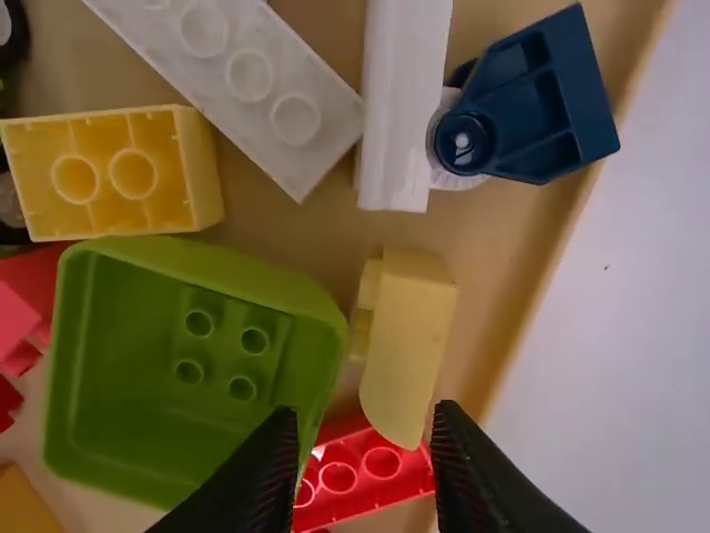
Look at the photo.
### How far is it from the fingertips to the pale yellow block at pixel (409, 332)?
2.6 centimeters, roughly.

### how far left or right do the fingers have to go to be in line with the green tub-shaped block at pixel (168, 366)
Something like 5.9 centimeters to the left.

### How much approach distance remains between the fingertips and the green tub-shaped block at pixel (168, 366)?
Around 3.3 centimeters forward.

